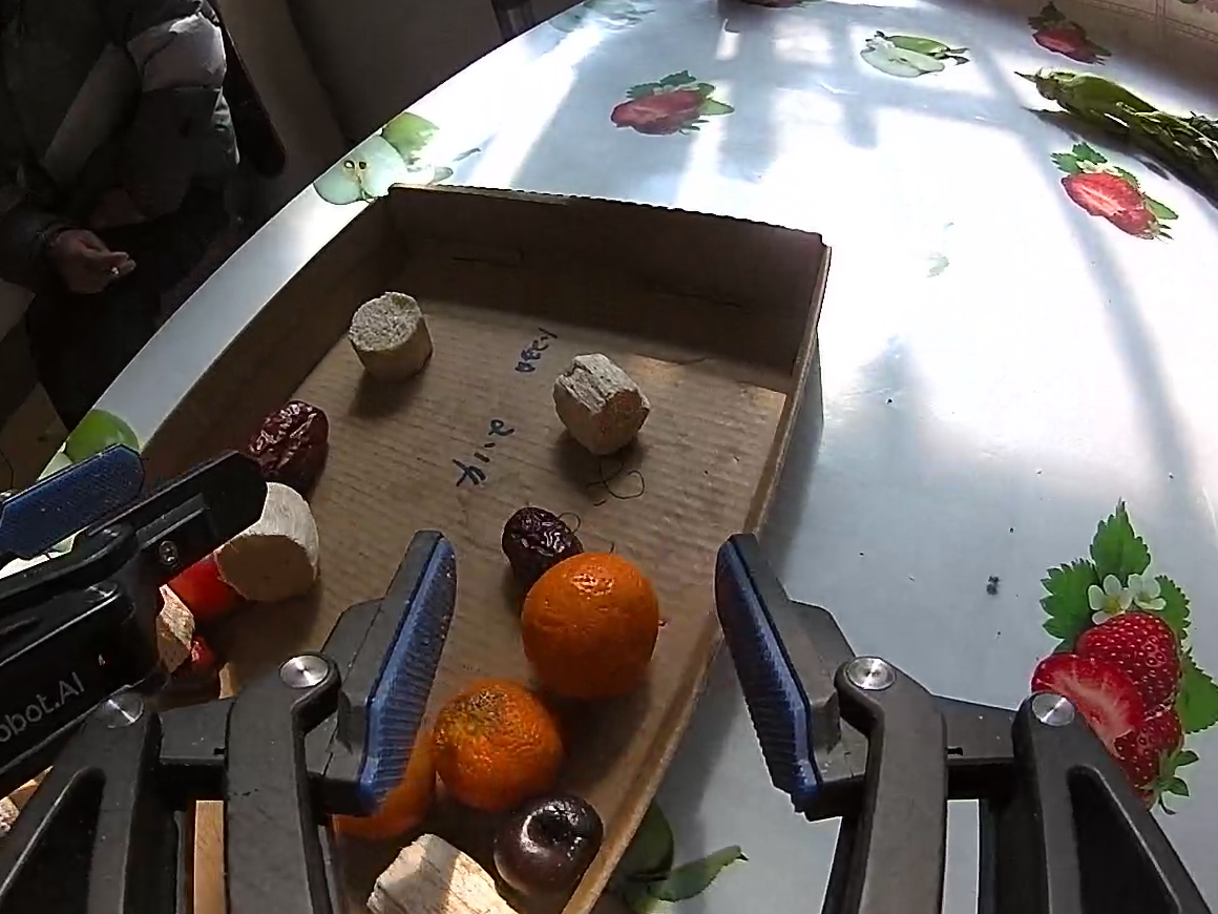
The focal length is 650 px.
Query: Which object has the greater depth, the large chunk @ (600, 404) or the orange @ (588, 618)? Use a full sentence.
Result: When the large chunk @ (600, 404) and the orange @ (588, 618) are compared by camera distance, the farther is the large chunk.
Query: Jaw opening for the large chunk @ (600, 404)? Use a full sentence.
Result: Edge to edge, the large chunk @ (600, 404) spans 3.0 cm.
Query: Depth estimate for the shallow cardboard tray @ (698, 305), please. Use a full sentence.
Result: From the viewpoint of this photo, the shallow cardboard tray @ (698, 305) is 23.8 cm away.
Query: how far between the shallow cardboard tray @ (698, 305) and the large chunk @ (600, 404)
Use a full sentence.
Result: The direct distance between the shallow cardboard tray @ (698, 305) and the large chunk @ (600, 404) works out to 7.1 cm.
